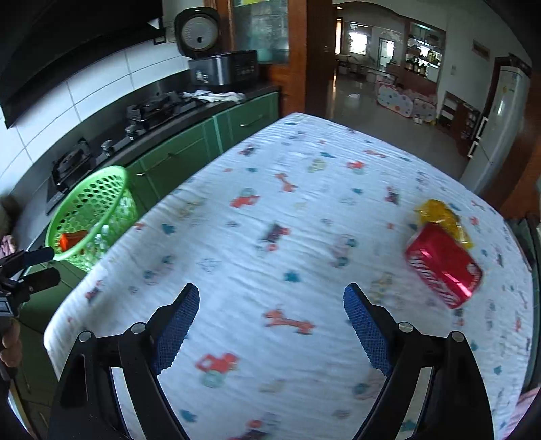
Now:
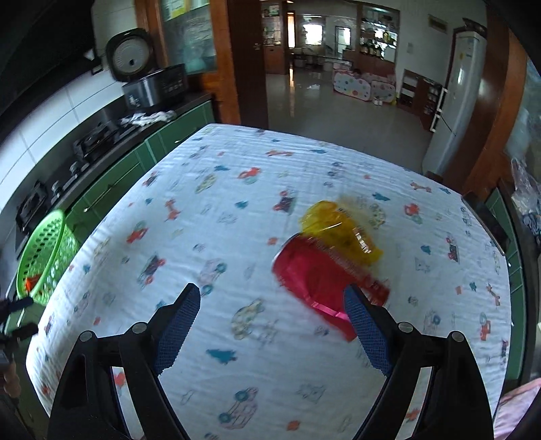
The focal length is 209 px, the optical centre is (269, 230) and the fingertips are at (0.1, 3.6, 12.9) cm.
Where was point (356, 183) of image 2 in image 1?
[437, 192]
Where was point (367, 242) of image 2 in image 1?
[465, 234]
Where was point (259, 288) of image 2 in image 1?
[387, 264]
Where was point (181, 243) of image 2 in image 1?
[306, 215]
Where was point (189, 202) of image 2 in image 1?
[303, 179]
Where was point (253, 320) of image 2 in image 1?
[386, 291]
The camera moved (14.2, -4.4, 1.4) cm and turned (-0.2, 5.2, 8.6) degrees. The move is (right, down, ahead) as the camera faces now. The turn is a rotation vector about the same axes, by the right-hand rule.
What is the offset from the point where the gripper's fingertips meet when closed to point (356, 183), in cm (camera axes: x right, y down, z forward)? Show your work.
Match in image 1: (437, 192)
Lens distortion: too large to triangulate
Depth by eye ≈ 32.1 cm
Right of the camera ≈ 14.5 cm
Down from the camera ≈ -7.8 cm
Offset = (right, down, depth) − fingertips = (14.5, -7.8, 32.1) − (0.1, 3.6, 12.9) = (14.4, -11.4, 19.2) cm
Would closing now pinch that exact spot? no
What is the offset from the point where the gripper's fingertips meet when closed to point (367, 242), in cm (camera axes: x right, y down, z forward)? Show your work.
Match in image 1: (465, 234)
Lens distortion: too large to triangulate
Depth by eye ≈ 19.0 cm
Right of the camera ≈ 9.6 cm
Down from the camera ≈ 1.1 cm
Offset = (right, down, depth) − fingertips = (9.6, 1.1, 19.0) − (0.1, 3.6, 12.9) = (9.5, -2.5, 6.1) cm
Would closing now pinch that exact spot? no
